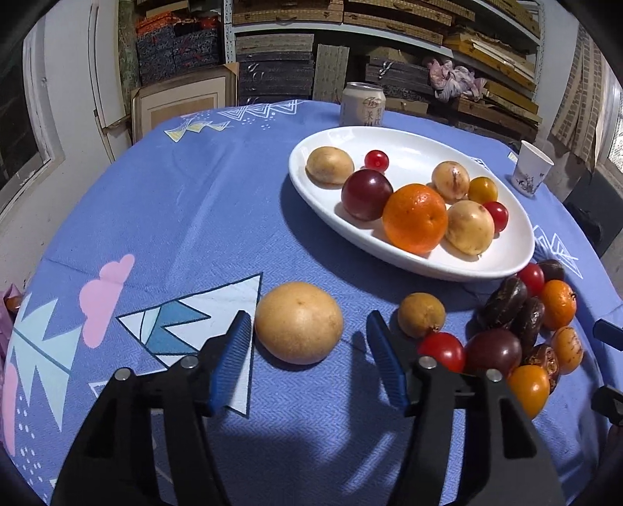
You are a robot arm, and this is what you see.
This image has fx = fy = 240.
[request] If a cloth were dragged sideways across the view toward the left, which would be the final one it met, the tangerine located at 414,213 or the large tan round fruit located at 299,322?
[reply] the large tan round fruit
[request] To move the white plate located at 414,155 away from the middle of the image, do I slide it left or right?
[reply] right
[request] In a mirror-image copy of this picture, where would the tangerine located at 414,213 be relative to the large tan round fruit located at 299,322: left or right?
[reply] left
